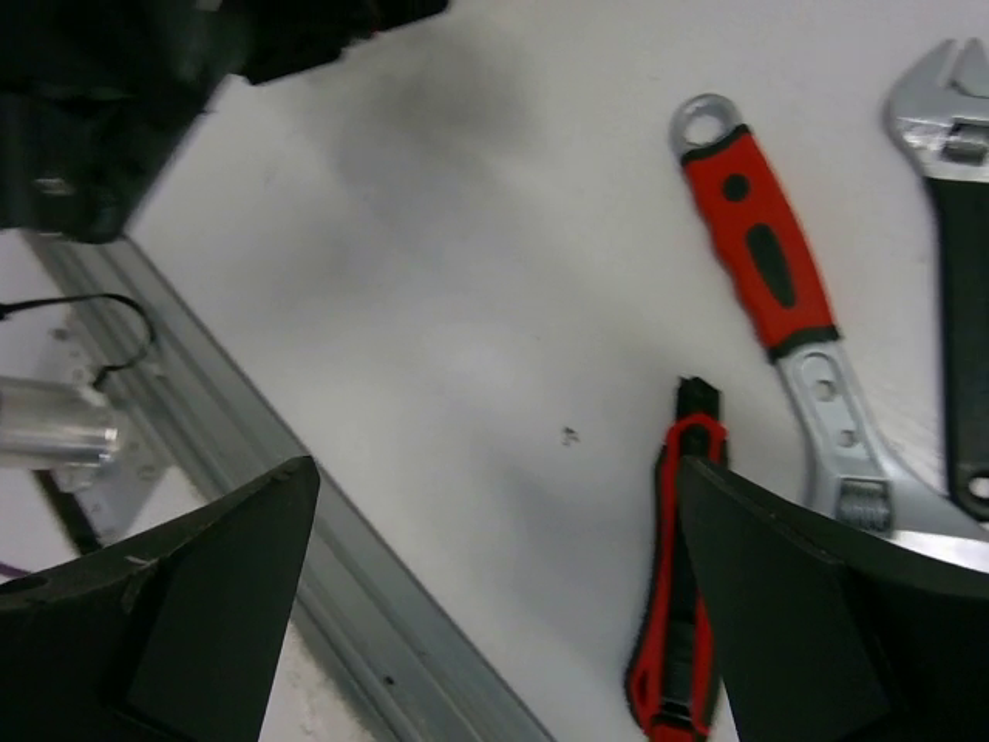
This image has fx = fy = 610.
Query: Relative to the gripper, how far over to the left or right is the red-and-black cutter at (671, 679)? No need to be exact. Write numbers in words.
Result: seven centimetres right
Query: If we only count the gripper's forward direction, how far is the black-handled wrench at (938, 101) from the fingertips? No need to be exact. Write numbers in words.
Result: sixteen centimetres
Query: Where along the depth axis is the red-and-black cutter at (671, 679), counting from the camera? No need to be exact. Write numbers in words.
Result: twenty-five centimetres
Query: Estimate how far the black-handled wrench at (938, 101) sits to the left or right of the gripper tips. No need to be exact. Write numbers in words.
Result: eighteen centimetres right
